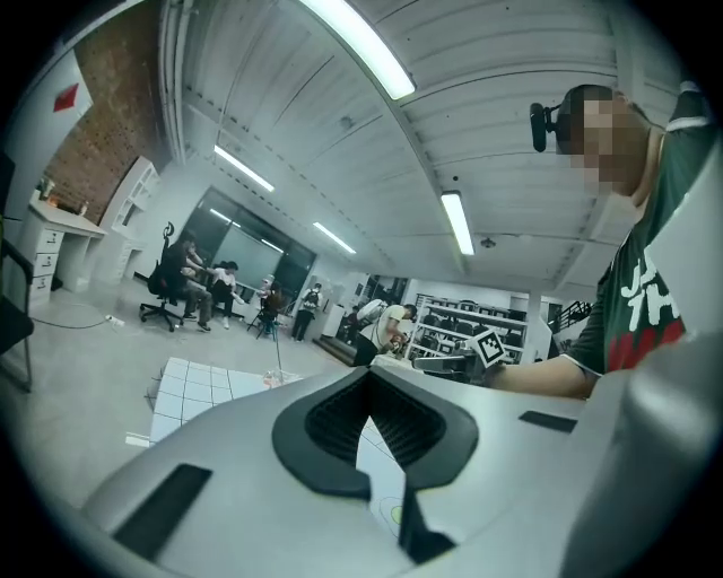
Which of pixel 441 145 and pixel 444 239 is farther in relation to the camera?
pixel 444 239

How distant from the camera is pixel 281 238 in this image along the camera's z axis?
14.101ft

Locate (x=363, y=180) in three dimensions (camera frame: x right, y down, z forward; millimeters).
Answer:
(21, -1483, 2149)

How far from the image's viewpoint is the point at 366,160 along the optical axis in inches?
71.48

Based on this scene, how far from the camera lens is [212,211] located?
2.957 metres

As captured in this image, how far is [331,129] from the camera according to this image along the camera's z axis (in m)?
1.487

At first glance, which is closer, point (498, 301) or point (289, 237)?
point (498, 301)

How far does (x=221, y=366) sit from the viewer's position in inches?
58.42

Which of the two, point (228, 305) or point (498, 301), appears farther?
point (498, 301)

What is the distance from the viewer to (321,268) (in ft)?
15.838

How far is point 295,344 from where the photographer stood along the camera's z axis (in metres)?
3.615

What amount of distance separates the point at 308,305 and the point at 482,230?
3.663 meters

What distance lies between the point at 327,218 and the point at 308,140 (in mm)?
1885

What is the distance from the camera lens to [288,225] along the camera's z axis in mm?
4259

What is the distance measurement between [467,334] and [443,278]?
4.902ft

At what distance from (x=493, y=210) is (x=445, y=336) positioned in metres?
2.278

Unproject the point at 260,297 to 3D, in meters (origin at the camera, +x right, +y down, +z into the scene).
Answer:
(-2.182, 0.238, 3.364)
